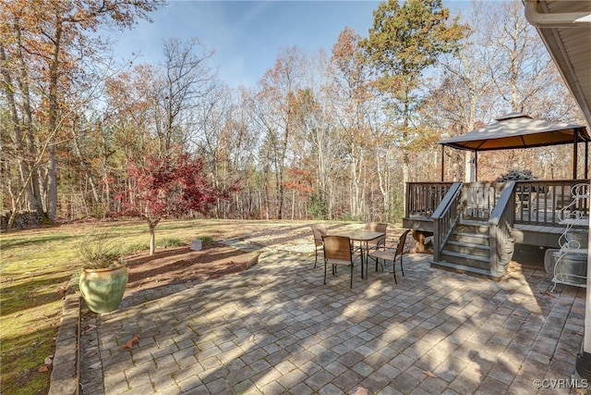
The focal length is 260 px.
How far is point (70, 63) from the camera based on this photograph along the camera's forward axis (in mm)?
10586

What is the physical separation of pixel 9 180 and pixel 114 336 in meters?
18.5

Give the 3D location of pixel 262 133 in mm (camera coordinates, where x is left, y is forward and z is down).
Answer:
(2770, 22344, -5384)

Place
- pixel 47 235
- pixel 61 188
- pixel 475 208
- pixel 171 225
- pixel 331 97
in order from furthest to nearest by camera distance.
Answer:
pixel 61 188 > pixel 331 97 > pixel 171 225 > pixel 47 235 > pixel 475 208

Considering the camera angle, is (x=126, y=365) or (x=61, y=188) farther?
(x=61, y=188)

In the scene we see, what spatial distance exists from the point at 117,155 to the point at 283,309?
21.6 m

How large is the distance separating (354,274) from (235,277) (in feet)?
7.47

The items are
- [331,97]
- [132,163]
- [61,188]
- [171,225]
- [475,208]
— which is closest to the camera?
[132,163]

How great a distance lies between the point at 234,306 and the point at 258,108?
19.0 meters

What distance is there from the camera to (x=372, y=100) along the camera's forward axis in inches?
633

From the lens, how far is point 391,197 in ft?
61.1

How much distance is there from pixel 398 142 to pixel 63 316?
15275mm

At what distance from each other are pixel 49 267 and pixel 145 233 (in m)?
3.84

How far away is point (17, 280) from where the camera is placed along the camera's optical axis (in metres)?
4.85

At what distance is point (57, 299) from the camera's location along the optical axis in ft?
13.5

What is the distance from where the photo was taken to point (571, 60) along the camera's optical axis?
2.01 meters

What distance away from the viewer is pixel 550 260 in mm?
4828

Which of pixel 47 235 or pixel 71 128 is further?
pixel 71 128

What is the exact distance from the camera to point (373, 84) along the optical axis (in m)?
15.0

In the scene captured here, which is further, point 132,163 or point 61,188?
point 61,188

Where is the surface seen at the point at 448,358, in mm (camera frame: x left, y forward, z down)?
(-1469, 2541, 1544)

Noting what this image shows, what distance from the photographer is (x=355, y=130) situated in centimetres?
1712

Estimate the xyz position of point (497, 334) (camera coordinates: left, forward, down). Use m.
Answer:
(-2.26, 2.96, 1.53)
